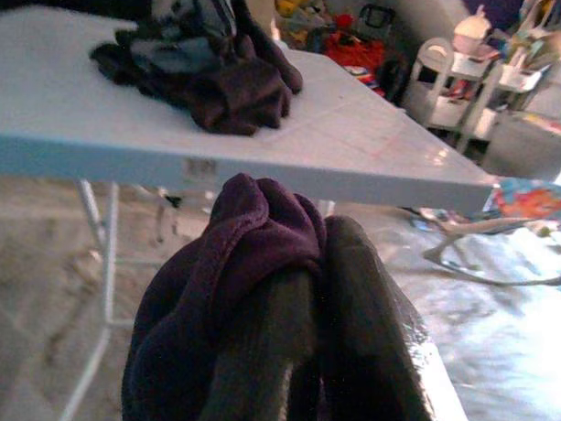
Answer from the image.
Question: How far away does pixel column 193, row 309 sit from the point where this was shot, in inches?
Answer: 2.5in

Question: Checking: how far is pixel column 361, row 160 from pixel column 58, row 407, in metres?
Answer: 0.877m

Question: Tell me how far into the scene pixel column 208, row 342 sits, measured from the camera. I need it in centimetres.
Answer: 6.2cm

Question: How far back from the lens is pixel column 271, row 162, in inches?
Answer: 14.6in

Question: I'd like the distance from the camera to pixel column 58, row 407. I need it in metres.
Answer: 0.835m

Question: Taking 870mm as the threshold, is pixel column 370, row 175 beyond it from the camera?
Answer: no

